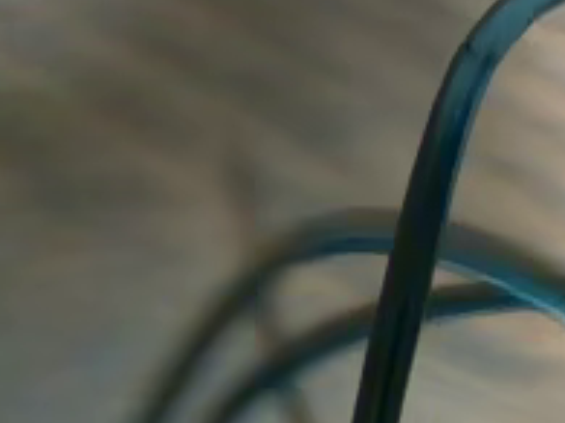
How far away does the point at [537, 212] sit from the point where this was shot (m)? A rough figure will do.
0.19

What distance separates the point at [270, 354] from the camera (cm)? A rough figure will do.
17

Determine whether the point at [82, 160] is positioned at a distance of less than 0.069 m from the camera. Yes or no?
No

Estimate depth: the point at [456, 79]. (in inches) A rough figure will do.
7

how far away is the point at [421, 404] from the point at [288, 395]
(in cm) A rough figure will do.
3

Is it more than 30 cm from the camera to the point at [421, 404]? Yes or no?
No

